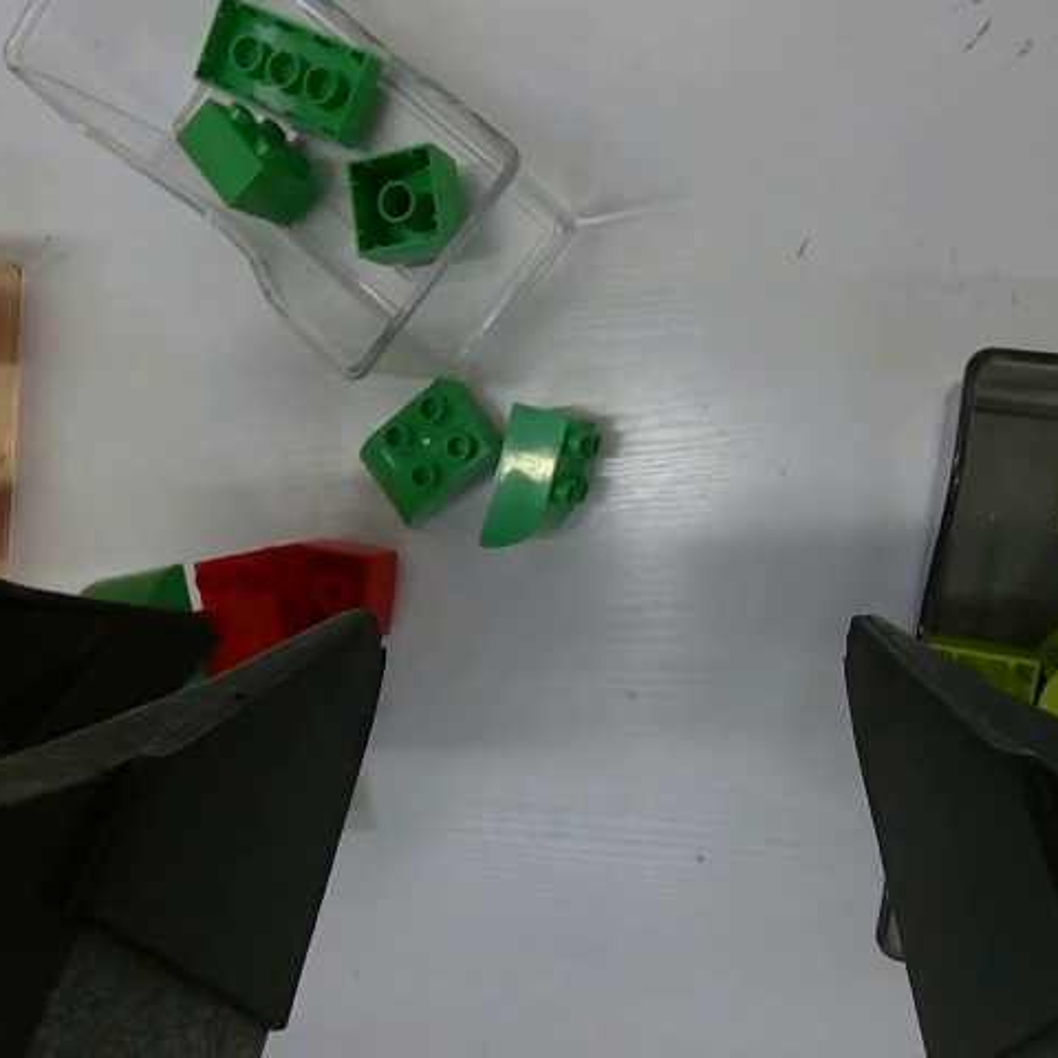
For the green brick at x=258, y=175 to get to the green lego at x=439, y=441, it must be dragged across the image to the right.
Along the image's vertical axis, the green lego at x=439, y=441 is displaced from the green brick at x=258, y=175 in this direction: down.
